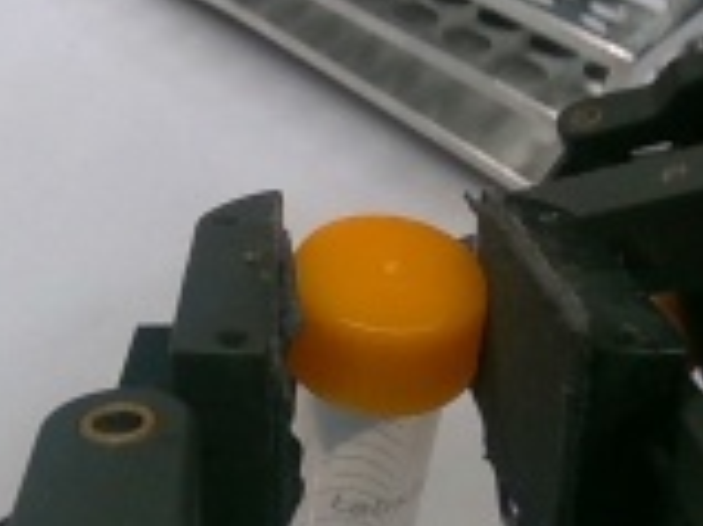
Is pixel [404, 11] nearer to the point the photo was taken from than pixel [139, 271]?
No.
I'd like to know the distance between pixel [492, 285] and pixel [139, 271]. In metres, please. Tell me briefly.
Around 0.213m, point to point.
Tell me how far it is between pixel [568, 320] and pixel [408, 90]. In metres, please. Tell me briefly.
Somewhere around 0.291m.
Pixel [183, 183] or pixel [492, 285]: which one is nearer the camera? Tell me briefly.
Pretty sure it's pixel [492, 285].
